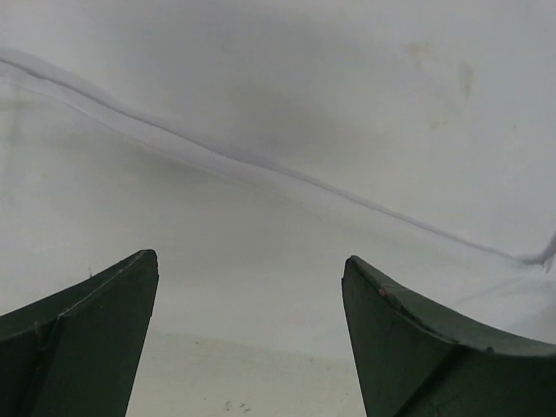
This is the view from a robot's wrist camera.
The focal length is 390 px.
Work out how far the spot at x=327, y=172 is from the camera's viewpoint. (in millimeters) 222 mm.
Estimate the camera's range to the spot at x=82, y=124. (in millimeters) 179 mm.
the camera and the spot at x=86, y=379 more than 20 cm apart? No.
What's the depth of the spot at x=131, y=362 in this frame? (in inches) 4.7 in.
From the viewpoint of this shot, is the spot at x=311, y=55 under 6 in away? No.
